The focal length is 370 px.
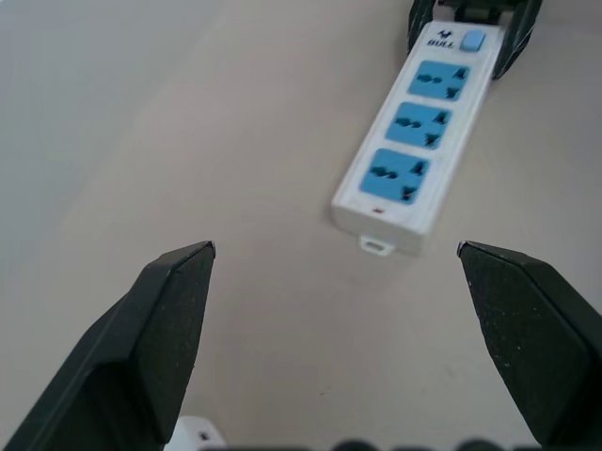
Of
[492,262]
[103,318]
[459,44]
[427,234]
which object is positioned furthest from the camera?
[459,44]

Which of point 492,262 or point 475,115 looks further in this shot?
point 475,115

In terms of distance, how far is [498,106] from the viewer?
258 millimetres

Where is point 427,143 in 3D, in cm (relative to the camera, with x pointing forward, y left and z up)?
(22.8, -7.7, 5.2)

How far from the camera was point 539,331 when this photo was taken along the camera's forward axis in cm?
6.9

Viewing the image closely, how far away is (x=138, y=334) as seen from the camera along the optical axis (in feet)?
0.20

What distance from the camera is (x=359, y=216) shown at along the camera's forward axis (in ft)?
0.72

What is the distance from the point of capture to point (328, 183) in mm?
258

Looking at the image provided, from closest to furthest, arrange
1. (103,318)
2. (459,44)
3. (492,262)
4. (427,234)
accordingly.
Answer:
1. (103,318)
2. (492,262)
3. (427,234)
4. (459,44)

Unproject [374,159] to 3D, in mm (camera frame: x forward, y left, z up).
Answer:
(227, -45, 42)

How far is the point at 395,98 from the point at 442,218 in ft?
0.28

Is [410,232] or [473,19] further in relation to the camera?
[473,19]

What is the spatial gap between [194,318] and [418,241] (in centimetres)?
15.4

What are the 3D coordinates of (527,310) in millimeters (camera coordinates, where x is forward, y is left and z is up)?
(73, -45, -17)

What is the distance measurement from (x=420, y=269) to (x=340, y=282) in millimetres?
48

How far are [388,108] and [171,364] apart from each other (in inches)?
8.60

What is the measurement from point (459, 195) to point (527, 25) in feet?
0.43

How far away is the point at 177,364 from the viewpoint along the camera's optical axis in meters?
0.07

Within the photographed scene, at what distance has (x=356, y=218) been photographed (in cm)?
22.4

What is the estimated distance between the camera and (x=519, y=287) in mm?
76

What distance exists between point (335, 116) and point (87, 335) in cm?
25.3

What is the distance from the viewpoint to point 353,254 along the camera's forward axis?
0.23m
